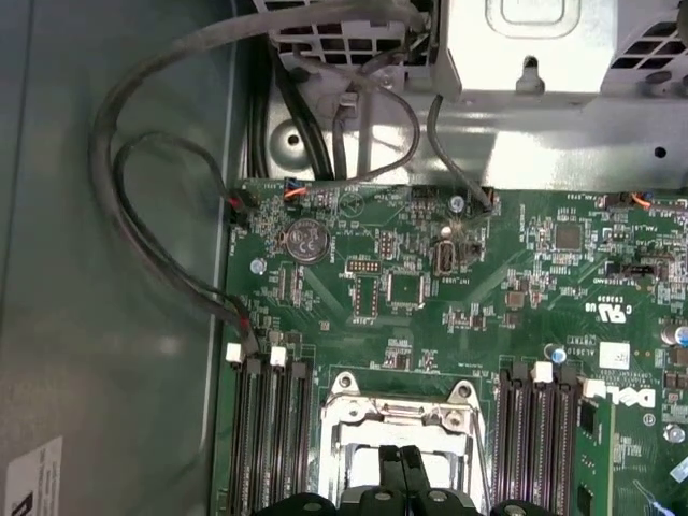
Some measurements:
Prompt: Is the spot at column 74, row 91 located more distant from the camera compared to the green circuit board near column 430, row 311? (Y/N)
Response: N

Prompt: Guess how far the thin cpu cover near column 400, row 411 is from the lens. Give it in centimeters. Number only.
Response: 19.4

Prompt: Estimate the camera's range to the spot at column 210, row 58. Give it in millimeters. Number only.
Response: 187

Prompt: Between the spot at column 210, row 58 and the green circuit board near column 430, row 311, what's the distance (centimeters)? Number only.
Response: 15.1

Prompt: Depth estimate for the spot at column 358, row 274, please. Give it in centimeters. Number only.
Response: 20.6

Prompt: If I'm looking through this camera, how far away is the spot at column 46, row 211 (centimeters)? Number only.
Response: 10.1

